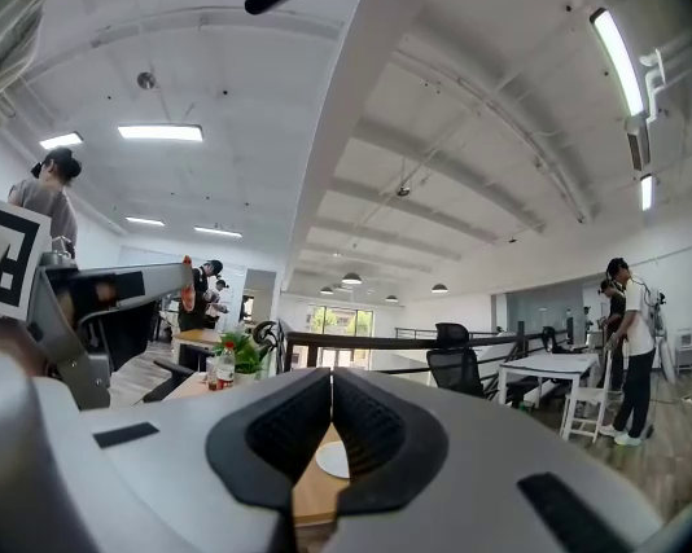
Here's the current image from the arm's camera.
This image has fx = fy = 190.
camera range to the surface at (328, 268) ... 6.47 m
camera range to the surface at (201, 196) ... 3.96 m
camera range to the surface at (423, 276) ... 7.63 m
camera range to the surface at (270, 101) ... 1.92 m
